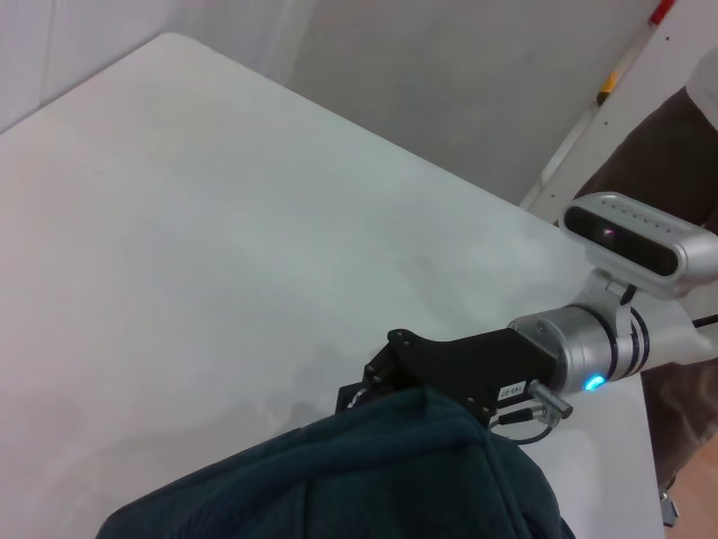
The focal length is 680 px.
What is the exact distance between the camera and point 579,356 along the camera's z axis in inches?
16.14

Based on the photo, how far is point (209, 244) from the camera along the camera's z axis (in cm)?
53.2

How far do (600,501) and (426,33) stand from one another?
1.062 meters

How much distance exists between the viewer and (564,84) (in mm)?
1382

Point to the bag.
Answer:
(370, 473)

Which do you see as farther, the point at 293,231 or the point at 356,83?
the point at 356,83

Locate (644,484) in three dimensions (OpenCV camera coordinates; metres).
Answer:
(0.230, 0.167, 0.542)

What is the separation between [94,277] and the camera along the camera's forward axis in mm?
463

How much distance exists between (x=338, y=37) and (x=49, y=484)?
1.194 meters

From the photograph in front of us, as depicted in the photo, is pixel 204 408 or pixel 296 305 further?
pixel 296 305

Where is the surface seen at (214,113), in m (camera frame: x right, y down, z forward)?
(-0.133, -0.154, 0.664)

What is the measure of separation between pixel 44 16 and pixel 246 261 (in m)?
0.225

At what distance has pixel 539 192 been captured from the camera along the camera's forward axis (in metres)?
1.588

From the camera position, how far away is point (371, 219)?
0.647 m

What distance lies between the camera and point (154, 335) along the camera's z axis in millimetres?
449

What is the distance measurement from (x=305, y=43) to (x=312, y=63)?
0.043m

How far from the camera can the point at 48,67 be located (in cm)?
54.0
